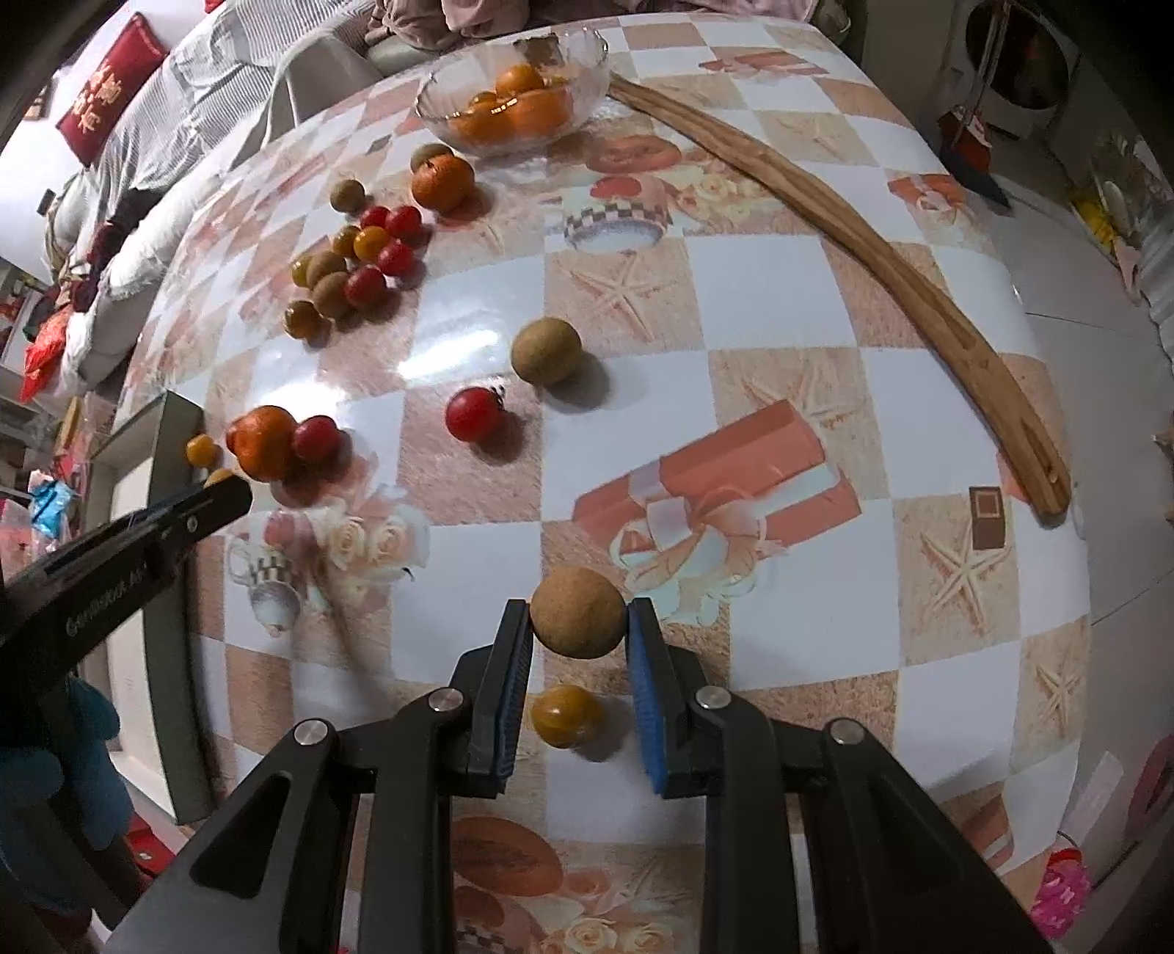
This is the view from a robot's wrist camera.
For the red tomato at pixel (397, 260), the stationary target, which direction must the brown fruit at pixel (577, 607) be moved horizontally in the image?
Left.
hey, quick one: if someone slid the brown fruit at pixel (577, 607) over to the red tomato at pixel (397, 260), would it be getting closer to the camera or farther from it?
Farther.
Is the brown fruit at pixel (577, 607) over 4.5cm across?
No.
